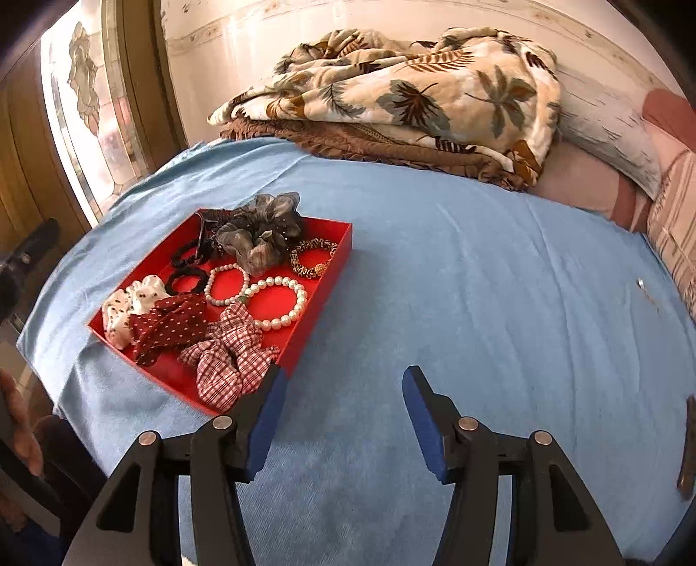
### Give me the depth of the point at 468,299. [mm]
250 millimetres

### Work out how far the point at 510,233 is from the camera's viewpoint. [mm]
325 millimetres

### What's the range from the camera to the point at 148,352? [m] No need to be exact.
0.16 metres

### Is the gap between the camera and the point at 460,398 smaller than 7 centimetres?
No

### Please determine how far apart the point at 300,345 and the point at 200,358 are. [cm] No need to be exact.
8 centimetres

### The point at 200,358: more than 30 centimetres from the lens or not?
No

